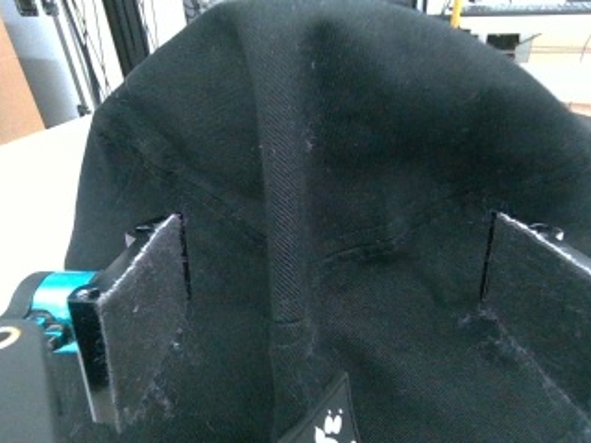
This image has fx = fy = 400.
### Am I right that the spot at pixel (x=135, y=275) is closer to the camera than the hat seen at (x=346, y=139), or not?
yes

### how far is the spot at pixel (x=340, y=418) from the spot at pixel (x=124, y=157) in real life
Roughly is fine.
about 5 inches

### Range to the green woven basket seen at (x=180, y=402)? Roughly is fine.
not visible

